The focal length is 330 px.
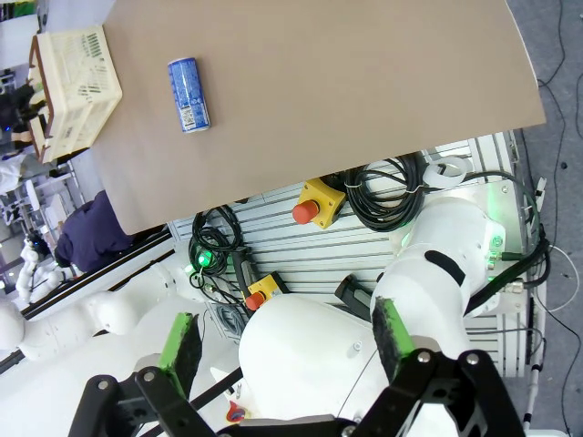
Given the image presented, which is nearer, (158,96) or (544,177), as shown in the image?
(158,96)

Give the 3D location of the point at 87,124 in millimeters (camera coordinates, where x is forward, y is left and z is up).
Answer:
(800, 590, 290)

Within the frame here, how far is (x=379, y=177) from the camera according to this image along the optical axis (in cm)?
54.9

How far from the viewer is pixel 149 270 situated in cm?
93.0

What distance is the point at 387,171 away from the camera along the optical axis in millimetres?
531

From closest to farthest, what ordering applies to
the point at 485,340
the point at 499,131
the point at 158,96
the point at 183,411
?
the point at 183,411 < the point at 499,131 < the point at 485,340 < the point at 158,96

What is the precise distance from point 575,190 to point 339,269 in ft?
3.45

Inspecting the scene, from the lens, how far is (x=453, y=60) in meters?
0.30

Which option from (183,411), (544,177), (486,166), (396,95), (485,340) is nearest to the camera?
(183,411)

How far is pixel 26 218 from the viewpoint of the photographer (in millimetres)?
4087

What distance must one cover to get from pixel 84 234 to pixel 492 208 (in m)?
2.83

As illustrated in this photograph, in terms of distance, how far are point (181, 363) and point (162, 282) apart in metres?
0.89

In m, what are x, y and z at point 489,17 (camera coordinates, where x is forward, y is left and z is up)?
(0.257, -0.210, 0.220)

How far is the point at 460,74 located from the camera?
30.7 centimetres

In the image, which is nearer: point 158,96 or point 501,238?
point 501,238

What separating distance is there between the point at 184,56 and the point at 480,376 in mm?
654

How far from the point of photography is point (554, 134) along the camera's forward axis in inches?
36.91

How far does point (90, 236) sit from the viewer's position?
2.41 meters

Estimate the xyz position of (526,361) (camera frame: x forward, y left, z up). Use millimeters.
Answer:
(502, -467, -274)

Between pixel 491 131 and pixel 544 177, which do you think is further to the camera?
pixel 544 177

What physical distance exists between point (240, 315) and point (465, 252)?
2.549 feet

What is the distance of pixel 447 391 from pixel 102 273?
2.68m

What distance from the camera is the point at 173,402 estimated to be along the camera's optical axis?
0.270 feet
